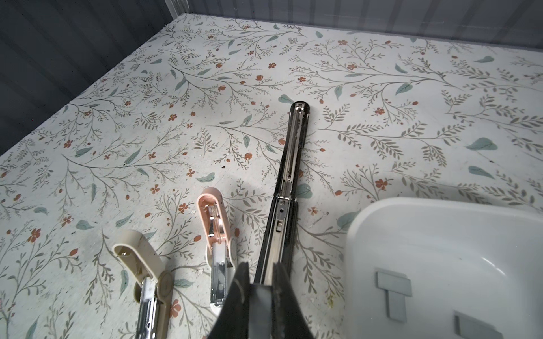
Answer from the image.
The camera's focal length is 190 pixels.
**Where along the depth axis is the black stapler at (289, 164), counting from the camera, in inches? Reply in plain English.**
Looks like 9.1 in.

**What's the camera depth reading for the white tray at (411, 211), in inches? Reply in plain English.**
I'd estimate 6.1 in.

**Does the point at (183, 59) lie farther from the camera than the point at (245, 228)?**
yep

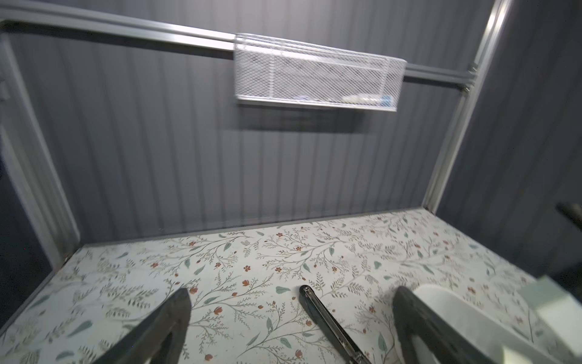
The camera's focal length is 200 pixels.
**Where along the depth axis is the stapler at (324, 321), counting from the camera, in inches? Reply in plain English.**
Looks like 14.2 in.

**What's the camera depth reading for the point at (455, 132), in inches? Reply in plain English.**
I'd estimate 29.6 in.

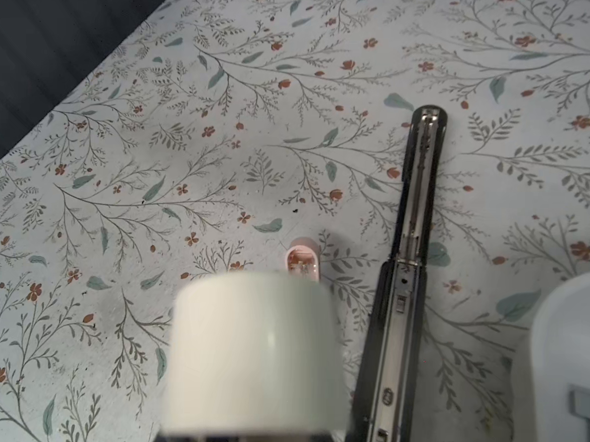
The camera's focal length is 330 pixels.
**Where along the depth axis is the point at (551, 233), counting from the camera, in inches? Reply in plain English.**
Looks like 10.7 in.

**What's the camera depth reading for the point at (589, 342), in inches? Reply in plain English.**
I'd estimate 8.9 in.

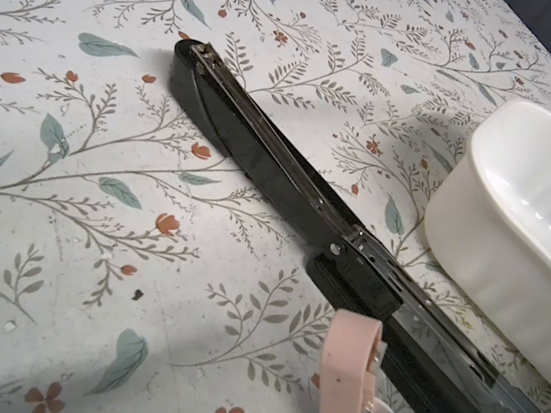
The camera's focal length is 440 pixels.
**Where along the depth axis is the long black stapler at (255, 133), counting from the camera, in inches? Reply in plain English.**
Looks like 9.6 in.

**What's the camera depth reading for the point at (358, 305), in inches? Reply in plain English.**
I'd estimate 8.9 in.

